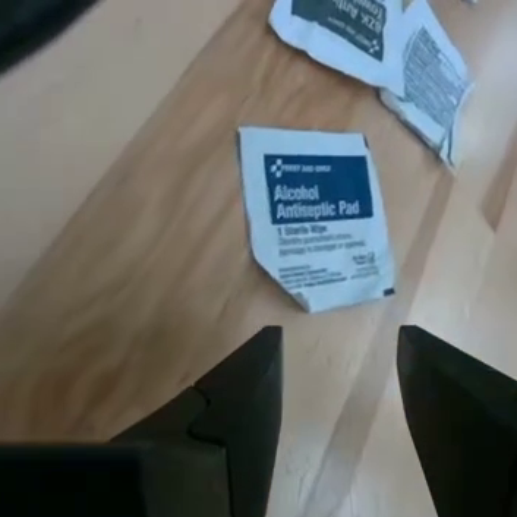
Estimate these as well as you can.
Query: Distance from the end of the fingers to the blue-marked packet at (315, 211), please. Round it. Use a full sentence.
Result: Measured at the fingertips, my distance to the blue-marked packet at (315, 211) is 4 centimeters.
